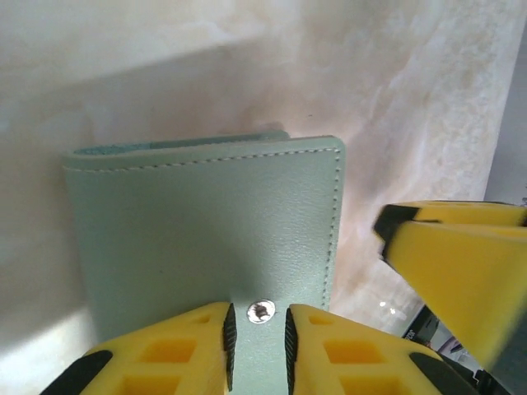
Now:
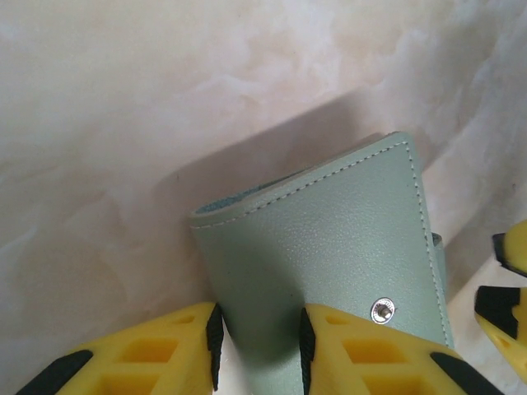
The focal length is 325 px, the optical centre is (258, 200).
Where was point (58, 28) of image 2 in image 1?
out of view
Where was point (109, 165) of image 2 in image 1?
[92, 79]
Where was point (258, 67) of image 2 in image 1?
[238, 24]
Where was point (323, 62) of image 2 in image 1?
[289, 36]
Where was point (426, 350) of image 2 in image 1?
on the gripper
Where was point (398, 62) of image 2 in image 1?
[342, 54]
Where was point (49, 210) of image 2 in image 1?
[24, 110]
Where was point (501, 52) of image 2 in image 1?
[410, 68]
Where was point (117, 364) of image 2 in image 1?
on the gripper
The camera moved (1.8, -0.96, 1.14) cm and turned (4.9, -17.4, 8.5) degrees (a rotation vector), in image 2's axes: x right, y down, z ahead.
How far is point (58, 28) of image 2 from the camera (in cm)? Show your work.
Same point in image 1: out of view, so can't triangulate
Estimated depth ~ 7.1 cm
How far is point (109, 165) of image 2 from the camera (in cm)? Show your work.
Same point in image 1: (92, 79)
Lens distortion: small
Corrected for the turn = (92, 79) rotated by (-4.9, 17.4, -8.5) degrees = (193, 136)
Disparity in x = 193 - 109 = 84 px
Pixels from centre = 193 - 258 = -65 px
Depth = (focal length * move right - pixels from centre * move ahead) / disparity = (325 * 1.8 - (-65) * 1.14) / 84 = (585 - (-74.1)) / 84 = 659.1 / 84 = 7.8 cm
